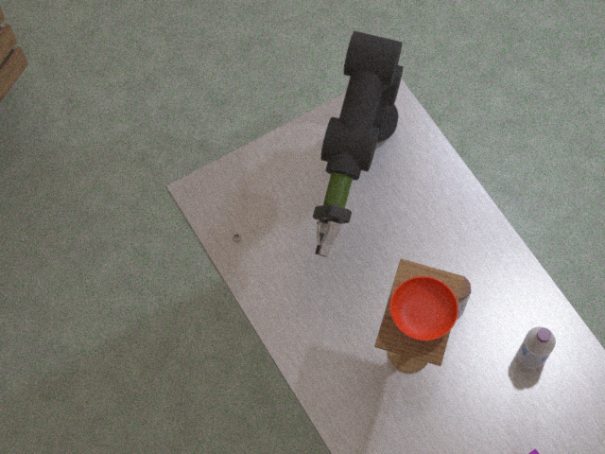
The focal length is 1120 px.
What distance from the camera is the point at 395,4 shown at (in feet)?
12.430

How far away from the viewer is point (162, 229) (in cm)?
344.1

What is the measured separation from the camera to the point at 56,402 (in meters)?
3.213

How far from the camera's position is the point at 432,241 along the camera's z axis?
2684mm

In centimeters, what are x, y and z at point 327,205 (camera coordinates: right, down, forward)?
(5.3, -4.5, 237.1)

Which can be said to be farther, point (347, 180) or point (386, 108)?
point (386, 108)

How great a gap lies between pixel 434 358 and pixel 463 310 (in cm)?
32.5

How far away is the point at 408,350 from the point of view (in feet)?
7.490

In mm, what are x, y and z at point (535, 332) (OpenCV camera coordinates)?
(514, 232, 2460)

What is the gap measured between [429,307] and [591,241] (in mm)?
1272

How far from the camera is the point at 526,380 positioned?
2540 mm

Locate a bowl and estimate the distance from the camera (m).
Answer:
(423, 307), 2.317 m

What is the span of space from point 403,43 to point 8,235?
4.662 ft

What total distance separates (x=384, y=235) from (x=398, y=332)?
43.8 cm

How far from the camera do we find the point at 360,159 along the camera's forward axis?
2387 mm

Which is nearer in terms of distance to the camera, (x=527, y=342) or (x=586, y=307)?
(x=527, y=342)

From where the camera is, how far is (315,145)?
2795 mm

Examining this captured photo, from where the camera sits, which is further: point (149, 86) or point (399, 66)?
point (149, 86)
